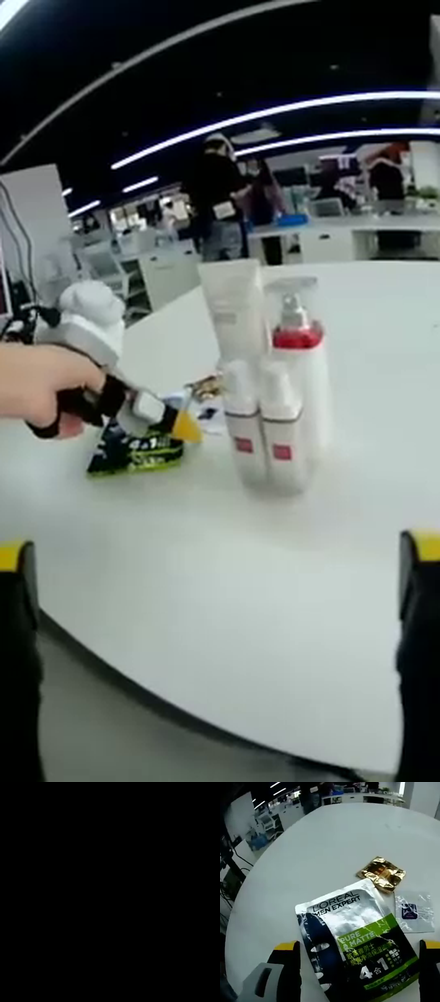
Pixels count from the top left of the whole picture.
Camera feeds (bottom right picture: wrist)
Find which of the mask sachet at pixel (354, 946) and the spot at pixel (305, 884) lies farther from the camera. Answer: spot at pixel (305, 884)
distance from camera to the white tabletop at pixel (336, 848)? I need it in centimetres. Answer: 21.8
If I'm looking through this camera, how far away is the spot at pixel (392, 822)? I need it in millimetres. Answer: 282
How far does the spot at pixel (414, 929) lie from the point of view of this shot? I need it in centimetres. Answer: 9.5
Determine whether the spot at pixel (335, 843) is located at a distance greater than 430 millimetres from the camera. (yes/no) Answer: no
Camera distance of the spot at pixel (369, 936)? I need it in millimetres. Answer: 107
